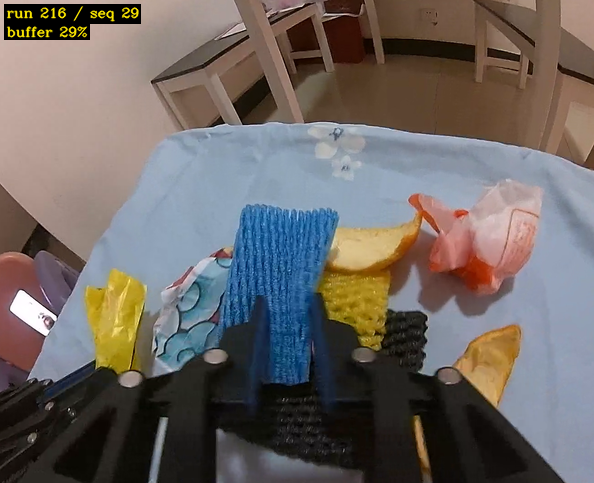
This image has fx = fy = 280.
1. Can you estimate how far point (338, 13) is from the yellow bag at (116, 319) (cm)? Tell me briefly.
I'd say 167.0 cm.
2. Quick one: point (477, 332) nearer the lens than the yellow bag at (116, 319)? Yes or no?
yes
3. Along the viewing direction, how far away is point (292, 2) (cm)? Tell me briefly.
104.5 cm from the camera.
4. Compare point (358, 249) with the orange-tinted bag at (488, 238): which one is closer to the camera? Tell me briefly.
The orange-tinted bag at (488, 238) is nearer.
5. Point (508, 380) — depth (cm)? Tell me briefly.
Point (508, 380) sits about 9.9 cm away.
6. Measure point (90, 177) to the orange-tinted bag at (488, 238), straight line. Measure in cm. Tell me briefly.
103.4 cm or so.
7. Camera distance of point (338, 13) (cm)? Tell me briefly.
I'd say 114.6 cm.
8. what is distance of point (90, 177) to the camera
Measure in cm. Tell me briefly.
Close to 74.6 cm.
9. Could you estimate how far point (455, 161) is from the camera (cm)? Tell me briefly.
Approximately 17.0 cm.
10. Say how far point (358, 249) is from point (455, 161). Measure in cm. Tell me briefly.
It's about 10.3 cm.
